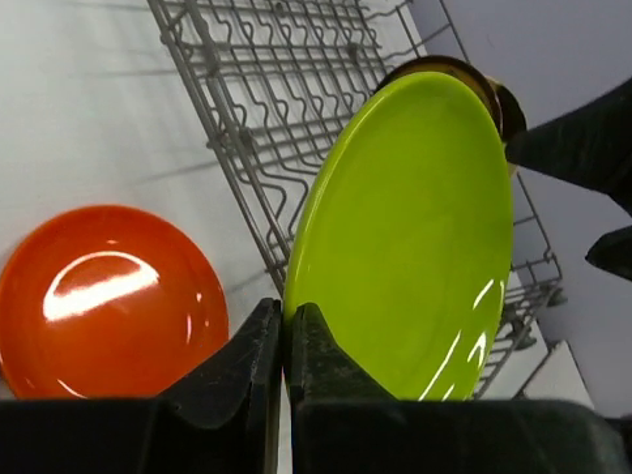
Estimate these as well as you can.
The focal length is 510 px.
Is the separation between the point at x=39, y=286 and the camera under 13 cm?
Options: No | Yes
No

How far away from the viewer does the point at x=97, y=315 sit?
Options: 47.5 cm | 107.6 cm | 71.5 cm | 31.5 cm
31.5 cm

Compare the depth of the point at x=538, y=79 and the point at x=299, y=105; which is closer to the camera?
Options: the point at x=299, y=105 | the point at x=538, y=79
the point at x=299, y=105

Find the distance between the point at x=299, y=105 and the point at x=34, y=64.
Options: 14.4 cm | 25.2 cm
25.2 cm

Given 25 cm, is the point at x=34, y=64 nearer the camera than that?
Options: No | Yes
No

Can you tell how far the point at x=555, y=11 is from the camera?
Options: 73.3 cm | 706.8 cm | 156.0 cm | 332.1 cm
73.3 cm

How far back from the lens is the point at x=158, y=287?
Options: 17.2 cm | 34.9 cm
34.9 cm

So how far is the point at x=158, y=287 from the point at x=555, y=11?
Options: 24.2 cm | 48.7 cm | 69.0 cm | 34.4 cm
69.0 cm

